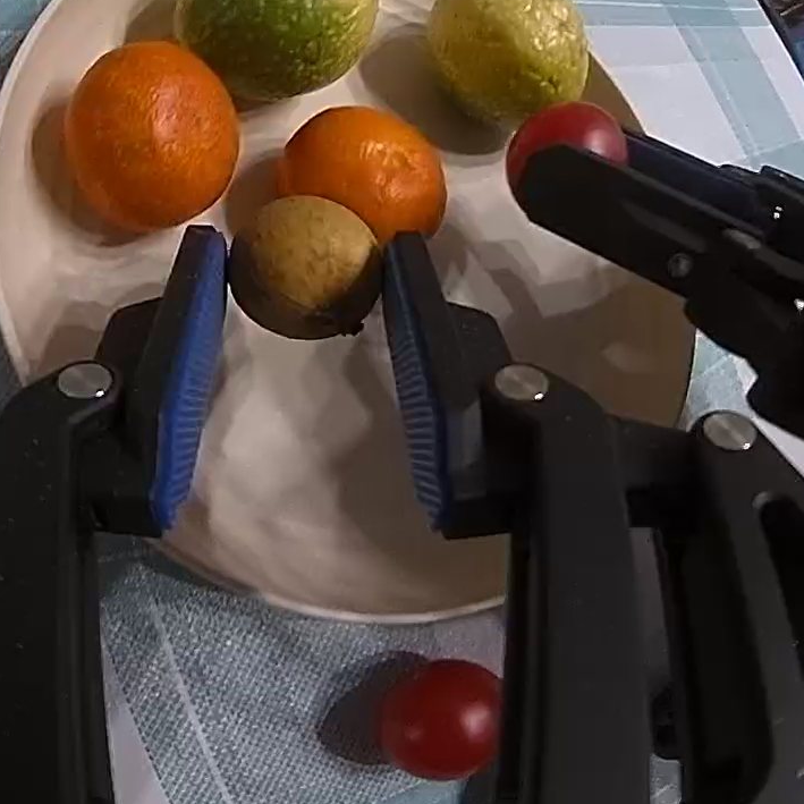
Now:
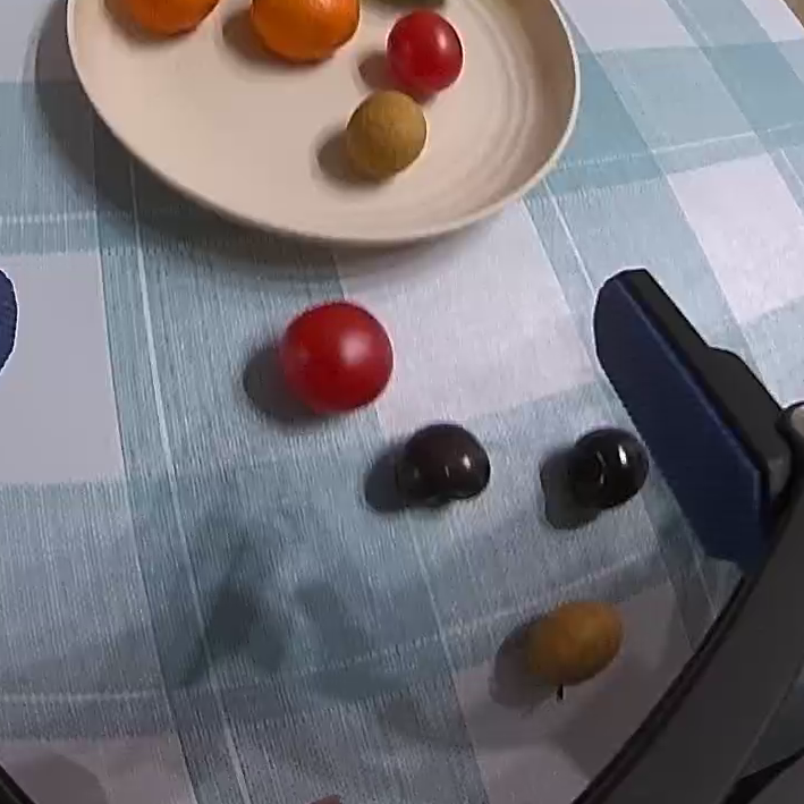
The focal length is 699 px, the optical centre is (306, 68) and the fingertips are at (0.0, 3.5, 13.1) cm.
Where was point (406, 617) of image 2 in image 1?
out of view
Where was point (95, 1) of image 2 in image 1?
[22, 162]
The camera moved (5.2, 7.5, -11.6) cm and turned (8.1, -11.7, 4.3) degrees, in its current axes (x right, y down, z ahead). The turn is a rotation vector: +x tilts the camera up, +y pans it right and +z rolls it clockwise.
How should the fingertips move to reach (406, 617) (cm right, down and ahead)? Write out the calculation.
Same point in image 1: out of view, so can't triangulate
Depth by eye ≈ 14.6 cm
Right of the camera ≈ 2.7 cm
Down from the camera ≈ 15.0 cm
Offset = (right, down, depth) - fingertips = (2.7, 15.0, 14.6) - (0.0, 3.5, 13.1) = (2.7, 11.5, 1.5) cm
Between the fingers? no
